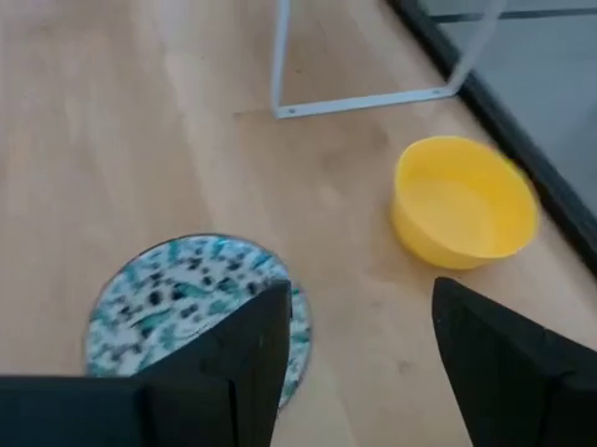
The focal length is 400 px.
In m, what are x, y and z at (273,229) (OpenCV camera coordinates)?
(-0.020, 0.005, 0.327)

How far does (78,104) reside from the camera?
1.221 feet

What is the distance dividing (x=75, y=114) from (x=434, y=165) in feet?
1.055

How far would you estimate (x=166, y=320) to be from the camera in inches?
10.36

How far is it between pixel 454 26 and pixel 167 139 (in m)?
2.249

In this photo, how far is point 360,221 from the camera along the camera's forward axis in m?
0.341

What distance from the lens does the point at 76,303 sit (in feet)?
0.909

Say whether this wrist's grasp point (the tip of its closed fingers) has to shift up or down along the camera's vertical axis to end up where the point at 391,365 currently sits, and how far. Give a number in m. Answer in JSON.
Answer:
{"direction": "down", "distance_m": 0.080}

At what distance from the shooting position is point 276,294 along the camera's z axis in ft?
0.309

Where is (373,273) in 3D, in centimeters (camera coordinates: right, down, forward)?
(6.0, 4.0, 31.6)

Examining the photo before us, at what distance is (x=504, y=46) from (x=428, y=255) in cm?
225.7

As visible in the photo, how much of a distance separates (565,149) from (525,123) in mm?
203

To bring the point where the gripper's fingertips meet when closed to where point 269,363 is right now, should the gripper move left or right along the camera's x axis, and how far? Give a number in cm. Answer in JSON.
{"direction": "left", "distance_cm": 2.2}

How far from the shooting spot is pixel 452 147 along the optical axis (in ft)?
1.135

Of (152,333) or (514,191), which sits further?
(514,191)

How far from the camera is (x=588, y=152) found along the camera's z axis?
1.716 metres

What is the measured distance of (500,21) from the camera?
2.226 m

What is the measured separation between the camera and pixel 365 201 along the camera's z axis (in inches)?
13.89

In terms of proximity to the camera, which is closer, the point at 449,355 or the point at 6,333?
the point at 449,355

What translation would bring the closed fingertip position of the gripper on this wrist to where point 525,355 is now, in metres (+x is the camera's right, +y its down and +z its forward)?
(0.021, 0.002, -0.045)

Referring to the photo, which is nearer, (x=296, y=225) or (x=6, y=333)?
(x=6, y=333)

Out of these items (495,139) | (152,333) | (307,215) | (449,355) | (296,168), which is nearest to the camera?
(449,355)

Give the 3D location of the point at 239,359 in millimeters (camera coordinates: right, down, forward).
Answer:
(-9, 21, 64)

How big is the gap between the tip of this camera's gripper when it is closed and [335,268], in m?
0.207

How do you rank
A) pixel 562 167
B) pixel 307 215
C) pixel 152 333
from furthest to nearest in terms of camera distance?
pixel 562 167 → pixel 307 215 → pixel 152 333

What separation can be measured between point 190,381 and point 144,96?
384 mm

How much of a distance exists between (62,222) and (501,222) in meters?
0.351
